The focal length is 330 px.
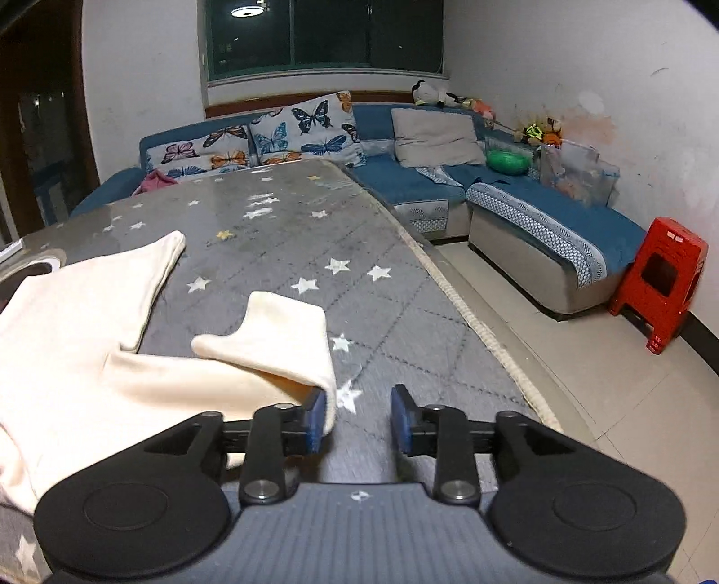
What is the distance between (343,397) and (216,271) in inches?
7.36

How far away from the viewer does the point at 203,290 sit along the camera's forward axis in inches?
10.55

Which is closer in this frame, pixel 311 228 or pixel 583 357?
pixel 311 228

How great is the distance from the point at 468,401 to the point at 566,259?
1212 millimetres

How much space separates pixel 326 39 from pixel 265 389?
305.7 cm

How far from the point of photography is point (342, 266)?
29.5 centimetres

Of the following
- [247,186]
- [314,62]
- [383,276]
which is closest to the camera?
[383,276]

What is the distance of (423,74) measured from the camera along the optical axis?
242.8cm

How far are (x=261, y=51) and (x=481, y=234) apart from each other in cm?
227.7

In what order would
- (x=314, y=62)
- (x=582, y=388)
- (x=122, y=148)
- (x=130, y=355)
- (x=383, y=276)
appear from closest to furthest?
(x=130, y=355), (x=383, y=276), (x=582, y=388), (x=122, y=148), (x=314, y=62)

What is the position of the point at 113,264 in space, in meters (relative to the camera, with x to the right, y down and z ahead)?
(-0.275, -0.051, 0.296)

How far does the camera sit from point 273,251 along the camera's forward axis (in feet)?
1.052

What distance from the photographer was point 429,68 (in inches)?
98.12

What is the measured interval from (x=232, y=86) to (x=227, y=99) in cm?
11.5

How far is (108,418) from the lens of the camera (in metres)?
0.151

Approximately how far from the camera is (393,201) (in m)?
1.516

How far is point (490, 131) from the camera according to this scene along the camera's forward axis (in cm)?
204.8

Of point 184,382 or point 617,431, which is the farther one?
point 617,431

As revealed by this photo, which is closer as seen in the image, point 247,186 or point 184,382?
point 184,382

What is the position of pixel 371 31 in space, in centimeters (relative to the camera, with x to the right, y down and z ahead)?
(10.1, -244.9, 215.1)

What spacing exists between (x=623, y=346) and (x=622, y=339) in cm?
5.1

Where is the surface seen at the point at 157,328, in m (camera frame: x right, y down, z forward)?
(-0.160, 0.014, 0.228)

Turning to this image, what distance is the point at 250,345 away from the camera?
0.162m
